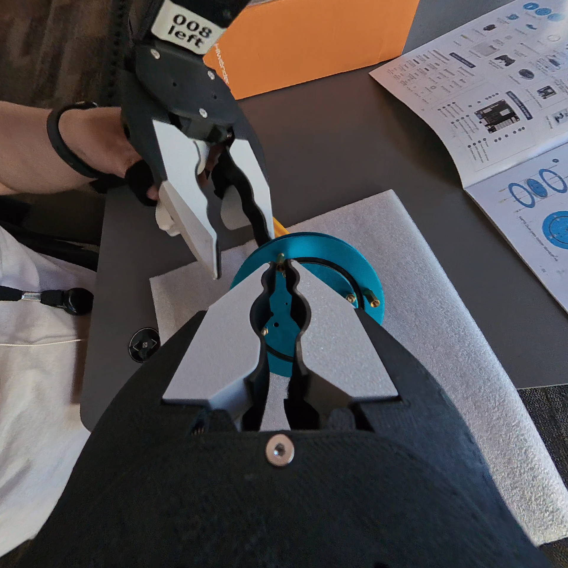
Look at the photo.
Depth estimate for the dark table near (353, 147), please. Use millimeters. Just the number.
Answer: 285
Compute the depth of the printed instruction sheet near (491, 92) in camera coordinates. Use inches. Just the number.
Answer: 10.3
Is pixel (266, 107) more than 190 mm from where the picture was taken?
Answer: yes
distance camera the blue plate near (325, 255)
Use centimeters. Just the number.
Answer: 16.2
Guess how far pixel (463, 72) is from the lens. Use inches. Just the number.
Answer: 11.0
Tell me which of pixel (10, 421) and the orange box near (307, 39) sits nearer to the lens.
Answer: pixel (10, 421)
